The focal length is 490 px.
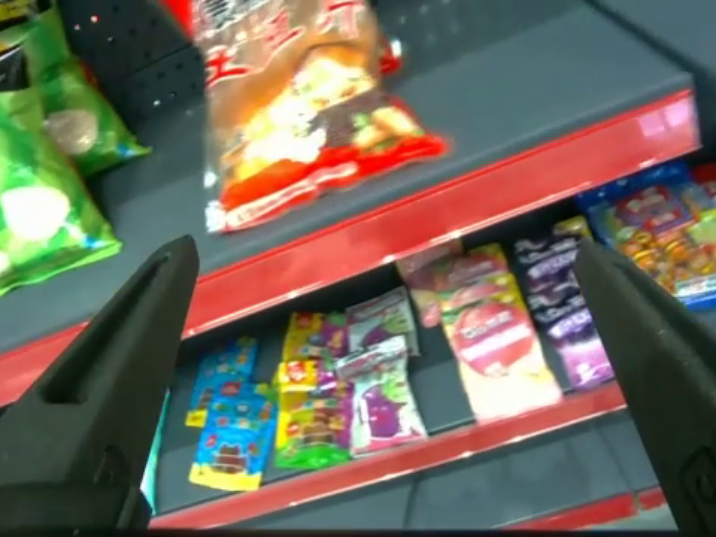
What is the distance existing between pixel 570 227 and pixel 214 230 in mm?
557

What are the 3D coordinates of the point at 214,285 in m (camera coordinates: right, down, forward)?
(-0.105, 0.013, 0.361)

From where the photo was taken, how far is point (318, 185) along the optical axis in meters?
0.355

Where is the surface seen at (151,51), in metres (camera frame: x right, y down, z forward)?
(-0.219, -0.230, 0.525)

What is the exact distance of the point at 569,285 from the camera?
68.6cm

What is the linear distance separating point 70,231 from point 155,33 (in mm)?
244

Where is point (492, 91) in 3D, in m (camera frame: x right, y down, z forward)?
(0.100, -0.131, 0.372)

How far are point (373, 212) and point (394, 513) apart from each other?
31.01 inches

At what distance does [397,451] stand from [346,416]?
84 millimetres

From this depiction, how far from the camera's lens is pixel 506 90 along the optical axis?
1.206 ft

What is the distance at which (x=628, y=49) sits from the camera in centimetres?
35.2

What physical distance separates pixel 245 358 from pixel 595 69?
62.5 cm

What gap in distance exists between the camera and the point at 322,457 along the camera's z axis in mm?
656

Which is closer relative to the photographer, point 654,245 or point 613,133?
point 613,133

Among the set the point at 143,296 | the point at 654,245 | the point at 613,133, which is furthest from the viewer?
the point at 654,245

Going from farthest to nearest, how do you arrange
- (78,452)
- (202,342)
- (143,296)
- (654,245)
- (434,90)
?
(202,342) > (654,245) > (434,90) > (143,296) > (78,452)

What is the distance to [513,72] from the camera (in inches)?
14.92

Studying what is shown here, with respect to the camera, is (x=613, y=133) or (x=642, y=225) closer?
(x=613, y=133)

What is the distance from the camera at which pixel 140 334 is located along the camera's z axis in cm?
9.4

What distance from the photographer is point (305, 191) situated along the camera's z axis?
357mm

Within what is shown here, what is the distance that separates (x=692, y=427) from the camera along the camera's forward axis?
84 mm

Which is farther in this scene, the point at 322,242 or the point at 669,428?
the point at 322,242

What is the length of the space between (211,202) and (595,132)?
277 millimetres
